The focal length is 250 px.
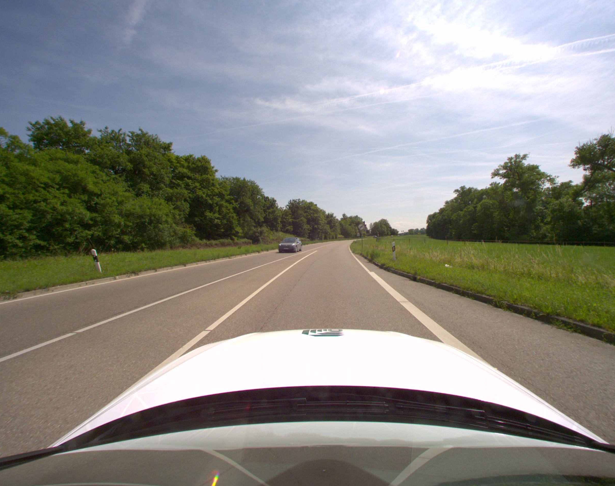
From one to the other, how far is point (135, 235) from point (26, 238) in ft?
25.1

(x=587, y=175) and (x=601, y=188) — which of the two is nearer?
(x=587, y=175)

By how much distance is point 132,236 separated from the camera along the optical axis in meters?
21.9

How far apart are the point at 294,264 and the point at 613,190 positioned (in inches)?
3515

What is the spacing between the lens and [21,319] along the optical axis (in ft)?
16.9

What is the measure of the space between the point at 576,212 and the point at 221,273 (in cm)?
9017

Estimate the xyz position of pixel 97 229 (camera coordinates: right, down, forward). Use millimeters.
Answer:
(-13044, -821, 16109)

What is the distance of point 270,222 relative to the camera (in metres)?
57.3

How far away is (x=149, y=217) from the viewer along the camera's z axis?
1945 centimetres

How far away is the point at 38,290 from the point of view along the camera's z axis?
7442 millimetres

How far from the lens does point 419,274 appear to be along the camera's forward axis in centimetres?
850

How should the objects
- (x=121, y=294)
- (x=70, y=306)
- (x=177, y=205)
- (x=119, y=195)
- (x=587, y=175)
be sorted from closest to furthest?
(x=70, y=306), (x=121, y=294), (x=119, y=195), (x=177, y=205), (x=587, y=175)

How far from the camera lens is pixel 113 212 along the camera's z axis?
16.7 m

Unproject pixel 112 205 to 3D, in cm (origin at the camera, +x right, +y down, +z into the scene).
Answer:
(-1286, -250, 1701)

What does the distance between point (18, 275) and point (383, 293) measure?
11.2 metres

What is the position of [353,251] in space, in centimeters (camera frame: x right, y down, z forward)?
(474, 78, 2487)

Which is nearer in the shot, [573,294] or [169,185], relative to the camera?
[573,294]

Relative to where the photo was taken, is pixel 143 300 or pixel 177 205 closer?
pixel 143 300

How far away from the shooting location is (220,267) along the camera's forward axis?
13235mm

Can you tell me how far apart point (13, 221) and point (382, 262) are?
17.7 meters

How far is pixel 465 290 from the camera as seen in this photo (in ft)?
20.4

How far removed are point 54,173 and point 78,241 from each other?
4279 mm

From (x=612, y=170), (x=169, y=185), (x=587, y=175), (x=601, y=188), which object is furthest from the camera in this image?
(x=601, y=188)
